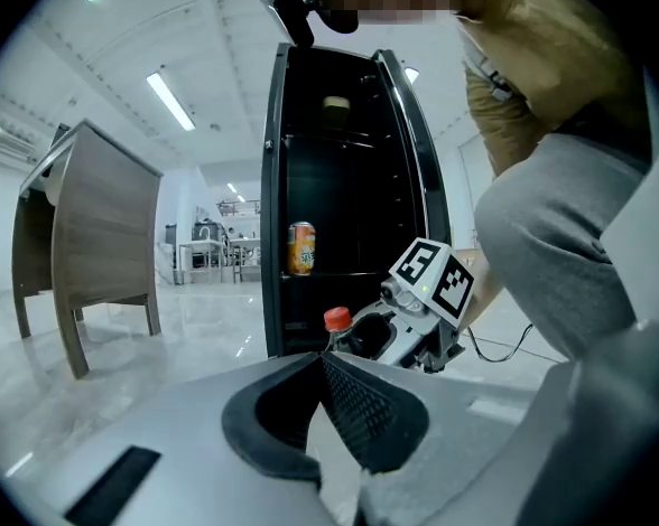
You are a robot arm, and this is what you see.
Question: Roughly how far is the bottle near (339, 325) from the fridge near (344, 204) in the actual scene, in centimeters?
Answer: 51

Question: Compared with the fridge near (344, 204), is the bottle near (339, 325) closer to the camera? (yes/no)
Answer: Yes.

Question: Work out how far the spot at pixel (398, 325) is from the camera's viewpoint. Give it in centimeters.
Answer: 20

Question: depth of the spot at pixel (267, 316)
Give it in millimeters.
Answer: 297

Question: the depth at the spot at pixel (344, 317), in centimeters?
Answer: 18

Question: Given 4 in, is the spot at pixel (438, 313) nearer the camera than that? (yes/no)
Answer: No.

